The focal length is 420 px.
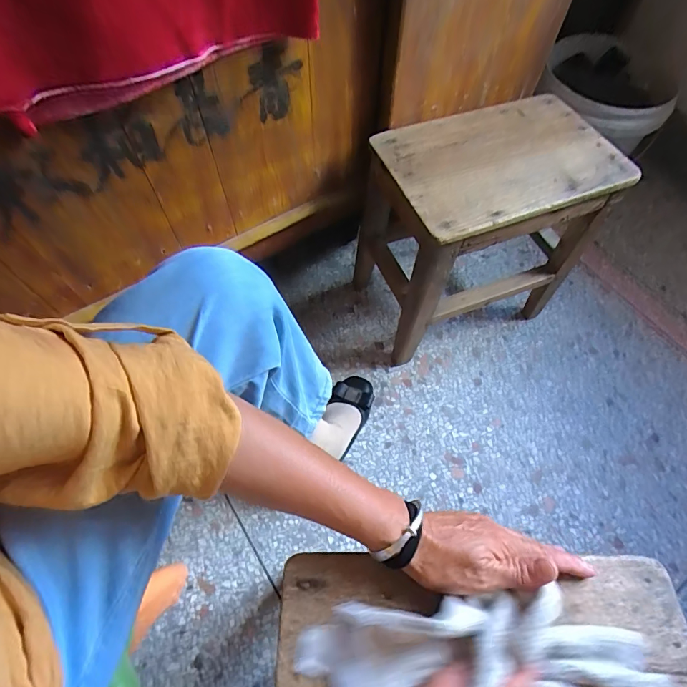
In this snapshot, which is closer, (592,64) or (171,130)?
(171,130)

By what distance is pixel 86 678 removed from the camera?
1.007 ft

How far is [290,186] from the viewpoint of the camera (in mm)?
627

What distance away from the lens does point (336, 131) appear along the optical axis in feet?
1.96

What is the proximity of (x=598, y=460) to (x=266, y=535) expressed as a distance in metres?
0.57

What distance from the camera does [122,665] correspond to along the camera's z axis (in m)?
0.39

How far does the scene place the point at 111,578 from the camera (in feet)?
1.06

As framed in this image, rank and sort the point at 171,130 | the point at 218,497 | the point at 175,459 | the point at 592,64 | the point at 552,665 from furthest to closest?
the point at 592,64
the point at 218,497
the point at 171,130
the point at 552,665
the point at 175,459

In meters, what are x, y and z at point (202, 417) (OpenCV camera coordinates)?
(-0.089, 0.047, 0.266)

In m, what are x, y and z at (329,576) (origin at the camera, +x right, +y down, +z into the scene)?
(-0.011, 0.181, 0.327)

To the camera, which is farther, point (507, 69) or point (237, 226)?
point (507, 69)

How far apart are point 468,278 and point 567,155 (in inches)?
13.94

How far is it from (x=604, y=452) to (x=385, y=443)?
38.4cm

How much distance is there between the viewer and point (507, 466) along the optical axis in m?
0.72

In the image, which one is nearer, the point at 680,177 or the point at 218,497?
the point at 218,497

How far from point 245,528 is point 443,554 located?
1.439 feet

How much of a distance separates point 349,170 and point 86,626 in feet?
2.06

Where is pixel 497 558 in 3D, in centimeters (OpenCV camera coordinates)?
(11.2, 15.7, 30.7)

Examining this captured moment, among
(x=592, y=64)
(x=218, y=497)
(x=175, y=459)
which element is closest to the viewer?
(x=175, y=459)

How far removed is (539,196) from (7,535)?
25.07 inches

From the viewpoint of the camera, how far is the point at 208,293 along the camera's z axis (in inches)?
12.72

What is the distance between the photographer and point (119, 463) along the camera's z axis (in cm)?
26.7

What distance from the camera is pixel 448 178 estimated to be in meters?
0.56
